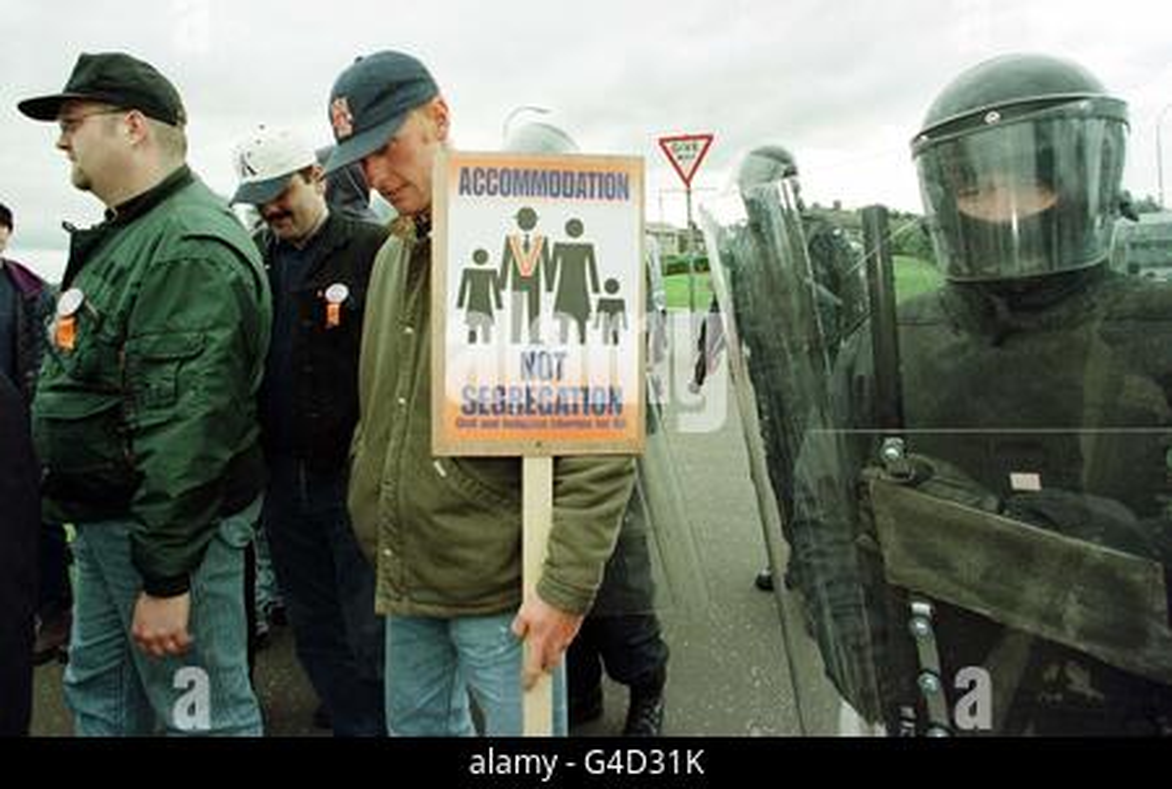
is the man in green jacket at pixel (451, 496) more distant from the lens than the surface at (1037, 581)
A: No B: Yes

B

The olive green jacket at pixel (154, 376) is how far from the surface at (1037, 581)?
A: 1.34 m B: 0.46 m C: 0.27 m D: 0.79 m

A

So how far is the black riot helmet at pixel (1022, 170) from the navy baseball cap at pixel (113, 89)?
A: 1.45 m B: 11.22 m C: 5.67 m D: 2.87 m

A

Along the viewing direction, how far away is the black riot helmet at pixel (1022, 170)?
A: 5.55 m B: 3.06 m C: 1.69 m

C

